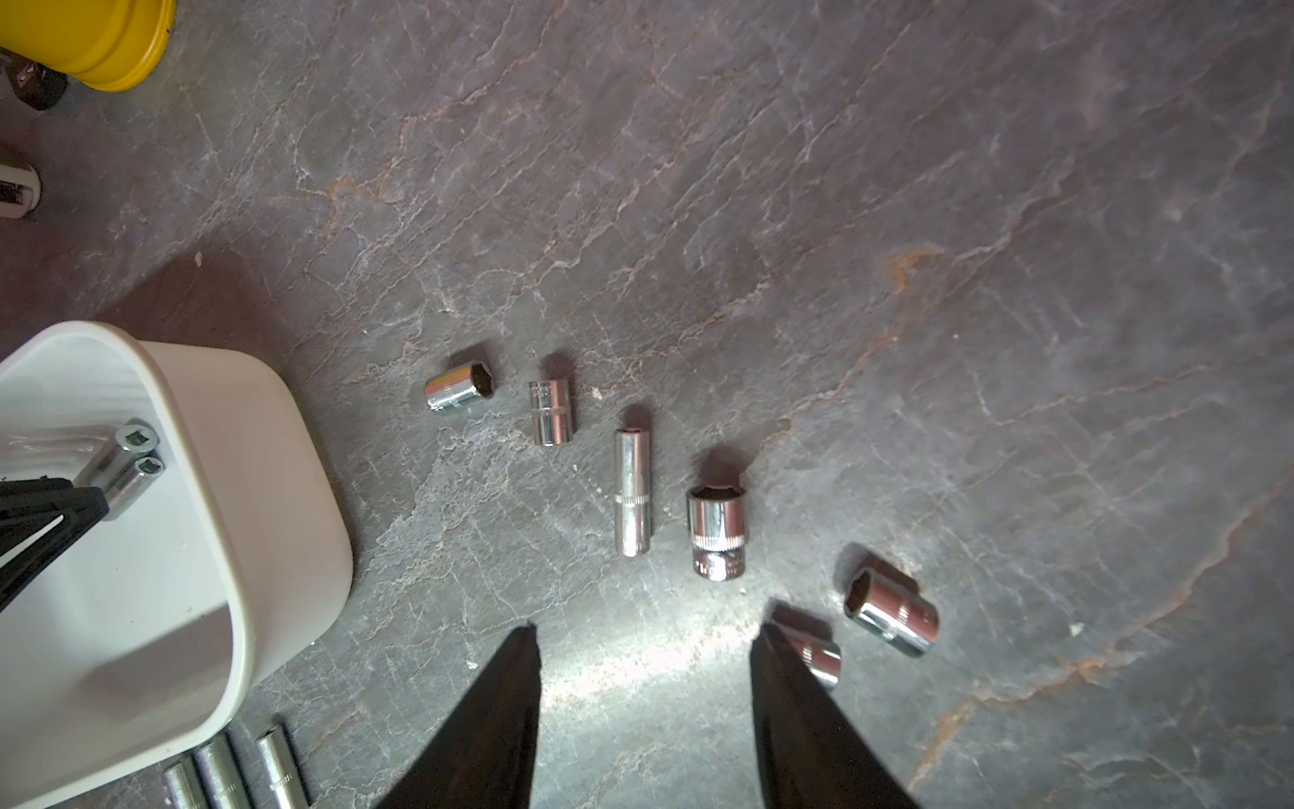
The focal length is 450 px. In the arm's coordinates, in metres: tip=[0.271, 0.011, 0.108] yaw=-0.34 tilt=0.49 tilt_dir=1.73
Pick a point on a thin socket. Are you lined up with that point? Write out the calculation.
Thin socket: at (631, 498)
Where the gripper would land: (693, 534)
Offset right in the image: about -0.027 m
Offset up in the image: about 0.010 m
Image right, in the arm's axes = (cos(yaw), sin(yaw)) = (cos(-0.34), sin(-0.34)) = (0.943, -0.333)
Image up, in the arm's axes = (-sin(yaw), cos(yaw)) = (0.333, 0.943)
Move = offset right * image right + offset up * image up = -0.027 * (0.943, -0.333) + 0.010 * (0.333, 0.943) = (-0.022, 0.018) m
Target = tip + move = (0.271, 0.011) + (-0.022, 0.018) = (0.249, 0.029) m
Distance to move = sqrt((-0.022)^2 + 0.018^2) = 0.028 m
Lined up (within 0.02 m)? 0.028 >= 0.02, so no
